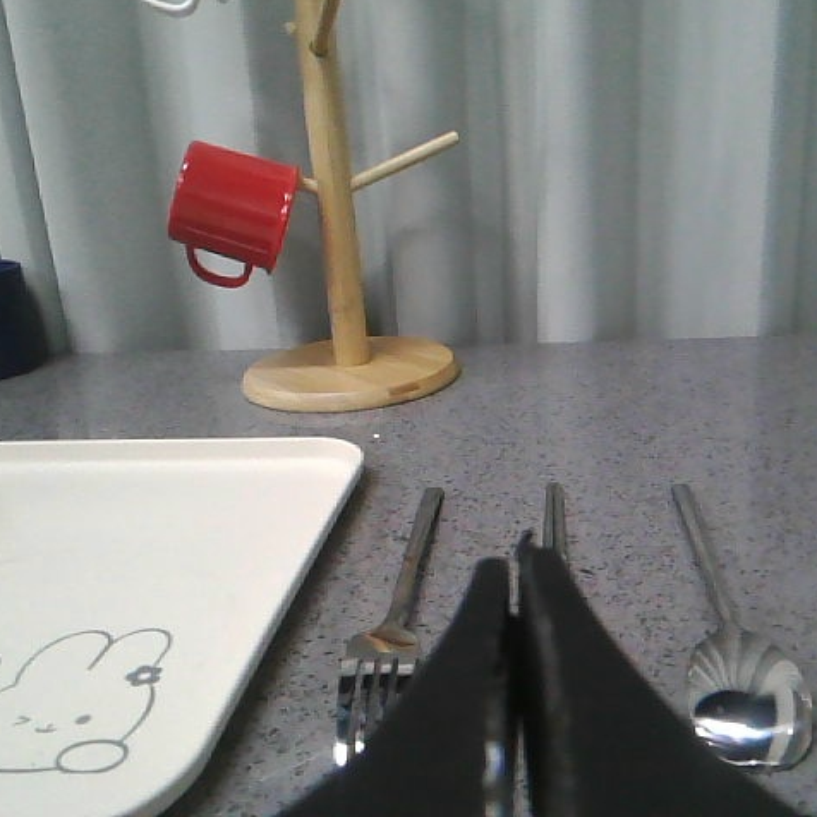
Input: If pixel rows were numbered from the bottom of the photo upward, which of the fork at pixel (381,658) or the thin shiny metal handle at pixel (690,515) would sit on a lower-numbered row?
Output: the fork
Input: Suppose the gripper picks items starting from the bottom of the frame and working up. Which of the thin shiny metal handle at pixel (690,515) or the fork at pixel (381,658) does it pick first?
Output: the fork
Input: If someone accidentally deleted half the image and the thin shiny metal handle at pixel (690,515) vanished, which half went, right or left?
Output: right
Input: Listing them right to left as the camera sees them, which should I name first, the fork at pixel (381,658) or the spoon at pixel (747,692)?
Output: the spoon
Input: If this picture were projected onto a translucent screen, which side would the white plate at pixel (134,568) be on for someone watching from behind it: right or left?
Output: right
